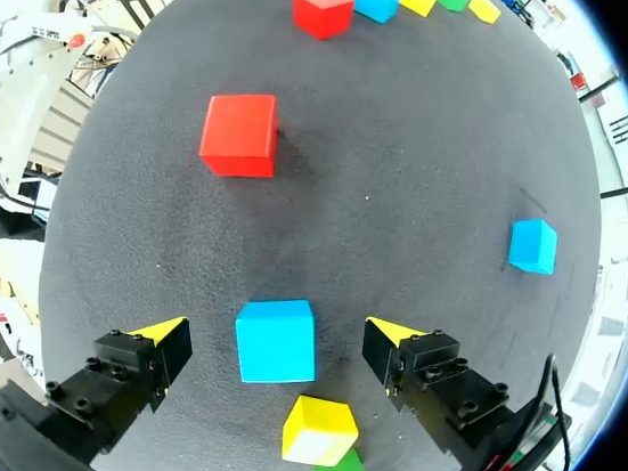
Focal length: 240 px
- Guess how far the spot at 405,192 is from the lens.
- 0.122 meters
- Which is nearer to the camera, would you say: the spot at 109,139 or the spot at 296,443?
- The spot at 296,443
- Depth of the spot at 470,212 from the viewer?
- 0.126 meters
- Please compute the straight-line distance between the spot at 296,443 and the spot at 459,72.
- 0.264 meters
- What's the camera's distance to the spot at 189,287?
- 0.110 meters
